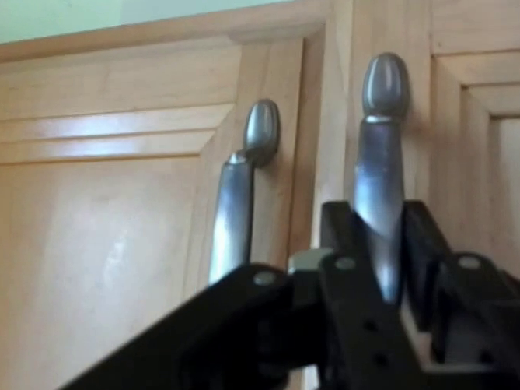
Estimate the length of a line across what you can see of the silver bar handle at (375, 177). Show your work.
Physical size ≈ 1.4 cm
Edges: (354, 176), (402, 179)
Size in pixels = √((402 - 354)² + (179 - 176)²) = 48 px
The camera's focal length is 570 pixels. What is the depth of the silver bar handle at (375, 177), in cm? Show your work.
Depth = focal length · physical size / size in pixels = 570 · 1.4 / 48 = 16.6 cm
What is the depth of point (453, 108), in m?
0.20
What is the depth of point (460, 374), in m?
0.10
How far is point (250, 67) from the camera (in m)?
0.25
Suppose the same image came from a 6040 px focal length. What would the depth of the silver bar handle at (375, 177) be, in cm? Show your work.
Depth = focal length · physical size / size in pixels = 6040 · 1.4 / 48 = 176.2 cm
